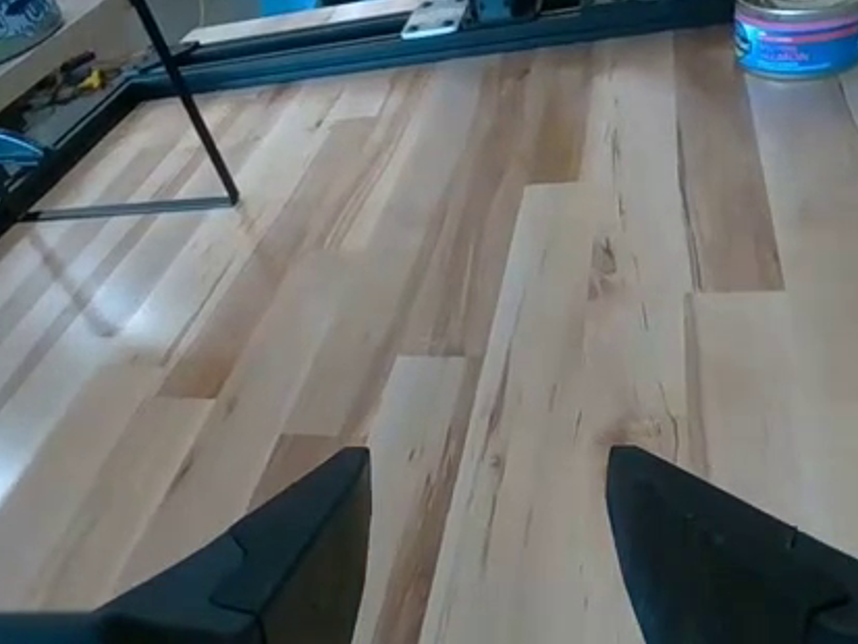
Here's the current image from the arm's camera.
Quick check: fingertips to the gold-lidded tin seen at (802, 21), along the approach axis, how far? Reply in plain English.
355 millimeters from the fingertips.
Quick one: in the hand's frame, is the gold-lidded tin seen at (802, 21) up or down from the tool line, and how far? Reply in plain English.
Estimate: 112 millimeters up.
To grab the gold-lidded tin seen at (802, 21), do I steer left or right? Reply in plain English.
Right.
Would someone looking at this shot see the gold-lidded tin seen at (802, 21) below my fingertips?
No.
